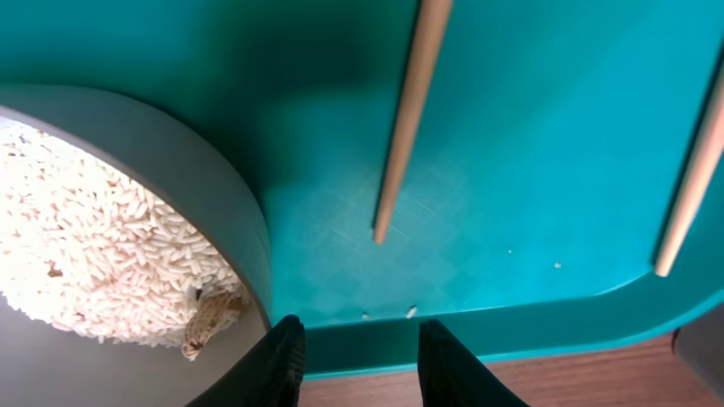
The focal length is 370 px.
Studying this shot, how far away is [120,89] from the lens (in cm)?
10.4

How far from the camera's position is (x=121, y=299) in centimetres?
11.9

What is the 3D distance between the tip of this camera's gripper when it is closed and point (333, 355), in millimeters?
67

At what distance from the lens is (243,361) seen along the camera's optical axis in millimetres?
68

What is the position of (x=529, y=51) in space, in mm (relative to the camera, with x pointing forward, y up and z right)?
(100, 42, 46)

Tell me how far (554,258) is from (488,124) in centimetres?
6.3

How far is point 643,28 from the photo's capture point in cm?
9.7

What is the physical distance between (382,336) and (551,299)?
71 millimetres

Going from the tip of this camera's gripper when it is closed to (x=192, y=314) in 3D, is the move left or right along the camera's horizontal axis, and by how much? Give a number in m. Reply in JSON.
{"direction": "left", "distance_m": 0.056}

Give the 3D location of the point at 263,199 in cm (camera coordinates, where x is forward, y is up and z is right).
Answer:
(12.4, 0.2, -3.4)

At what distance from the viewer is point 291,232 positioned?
13.1 centimetres

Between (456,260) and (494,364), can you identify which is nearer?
(456,260)

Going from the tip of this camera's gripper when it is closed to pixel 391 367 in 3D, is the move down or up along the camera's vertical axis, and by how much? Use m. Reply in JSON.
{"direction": "down", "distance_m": 0.033}

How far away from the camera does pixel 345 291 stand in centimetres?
14.7

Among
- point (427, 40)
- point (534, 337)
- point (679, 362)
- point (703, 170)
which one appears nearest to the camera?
point (427, 40)

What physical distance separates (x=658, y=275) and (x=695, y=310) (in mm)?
15

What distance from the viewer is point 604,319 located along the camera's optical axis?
14.4 cm

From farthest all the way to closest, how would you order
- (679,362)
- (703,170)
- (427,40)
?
(679,362) → (703,170) → (427,40)

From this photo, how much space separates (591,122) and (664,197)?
43mm

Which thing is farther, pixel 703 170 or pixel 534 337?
pixel 534 337

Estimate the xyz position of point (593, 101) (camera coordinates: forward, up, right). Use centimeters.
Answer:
(10.7, 3.1, 6.8)

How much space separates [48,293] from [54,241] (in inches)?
0.80

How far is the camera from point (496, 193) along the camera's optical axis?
4.86 inches

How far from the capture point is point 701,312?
133 millimetres

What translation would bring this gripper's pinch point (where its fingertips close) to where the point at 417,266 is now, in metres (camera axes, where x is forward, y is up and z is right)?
(0.045, 0.010, 0.022)

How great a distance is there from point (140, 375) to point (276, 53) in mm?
119
